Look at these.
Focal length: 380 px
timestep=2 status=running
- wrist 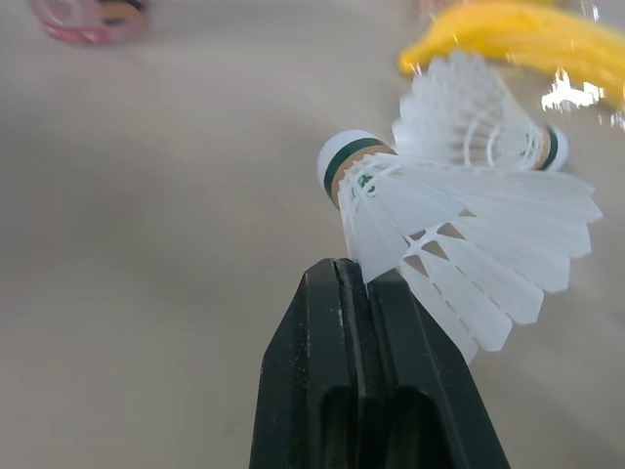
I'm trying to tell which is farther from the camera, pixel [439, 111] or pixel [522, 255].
pixel [439, 111]
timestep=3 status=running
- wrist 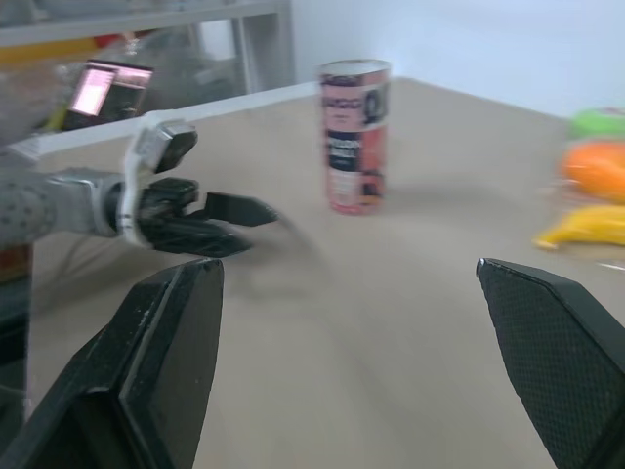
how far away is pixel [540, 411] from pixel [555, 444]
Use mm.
6 mm
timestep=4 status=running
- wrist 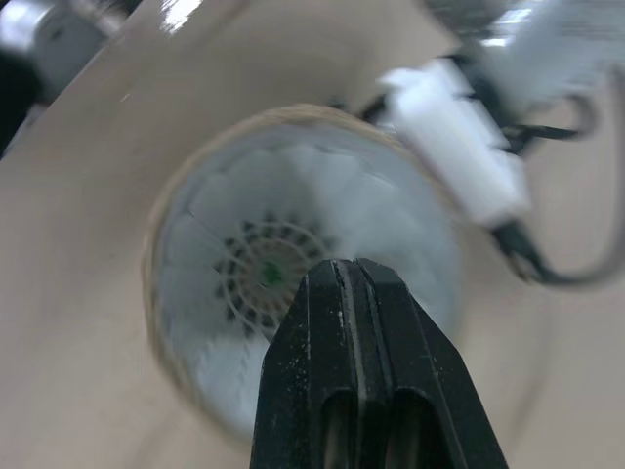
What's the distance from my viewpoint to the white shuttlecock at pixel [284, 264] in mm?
159 mm
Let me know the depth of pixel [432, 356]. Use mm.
62 mm
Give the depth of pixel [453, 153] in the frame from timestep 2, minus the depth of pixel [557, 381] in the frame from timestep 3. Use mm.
79 mm
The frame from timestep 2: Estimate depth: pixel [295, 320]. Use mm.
69 mm
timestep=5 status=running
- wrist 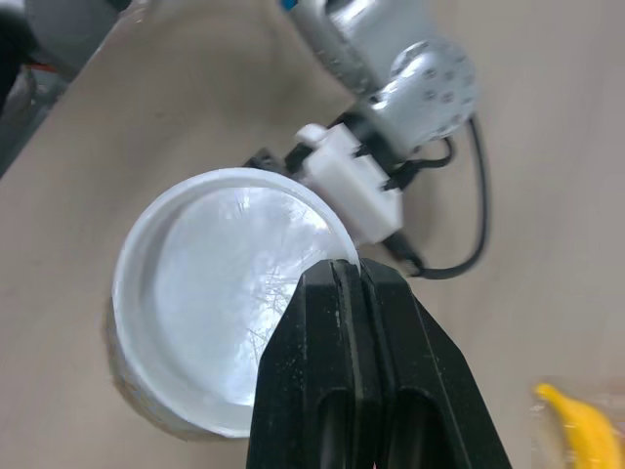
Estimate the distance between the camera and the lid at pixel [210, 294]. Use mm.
107 mm
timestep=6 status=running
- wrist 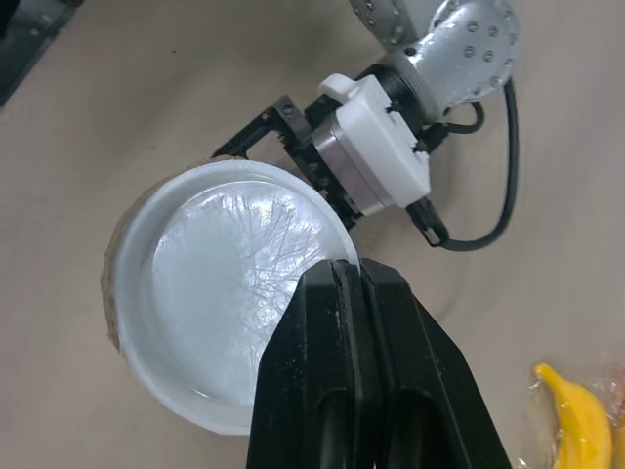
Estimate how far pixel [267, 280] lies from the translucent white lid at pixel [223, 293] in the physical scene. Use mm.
12 mm
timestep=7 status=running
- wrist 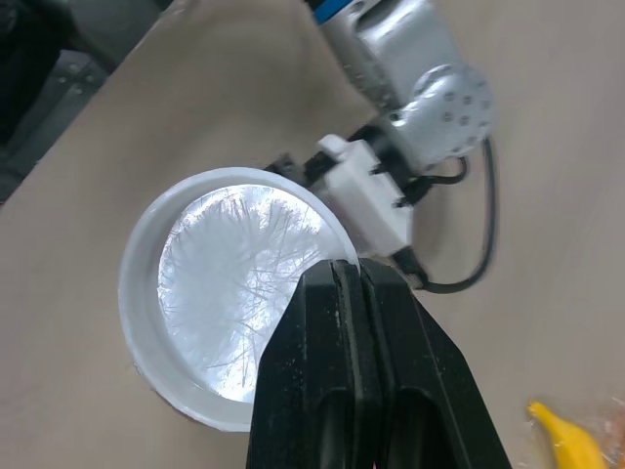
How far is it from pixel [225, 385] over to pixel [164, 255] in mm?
41 mm
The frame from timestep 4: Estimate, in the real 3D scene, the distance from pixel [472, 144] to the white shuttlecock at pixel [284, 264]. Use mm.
84 mm
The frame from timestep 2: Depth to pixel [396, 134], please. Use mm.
167 mm
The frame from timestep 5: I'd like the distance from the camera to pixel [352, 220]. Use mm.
182 mm
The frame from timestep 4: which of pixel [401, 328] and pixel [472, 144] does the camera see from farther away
pixel [472, 144]
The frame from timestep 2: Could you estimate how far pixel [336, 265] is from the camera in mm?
81 mm
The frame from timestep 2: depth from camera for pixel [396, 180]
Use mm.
117 mm
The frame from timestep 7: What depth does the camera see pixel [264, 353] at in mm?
64 mm
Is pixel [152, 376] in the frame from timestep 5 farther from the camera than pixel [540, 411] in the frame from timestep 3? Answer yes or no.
yes
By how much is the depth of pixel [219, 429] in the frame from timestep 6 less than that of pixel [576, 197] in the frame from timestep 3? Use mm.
311 mm
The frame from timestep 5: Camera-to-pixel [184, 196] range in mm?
103 mm
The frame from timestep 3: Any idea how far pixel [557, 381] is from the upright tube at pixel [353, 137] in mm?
310 mm
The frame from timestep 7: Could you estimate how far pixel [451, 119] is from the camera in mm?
211 mm
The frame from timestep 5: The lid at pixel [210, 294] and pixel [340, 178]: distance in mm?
88 mm
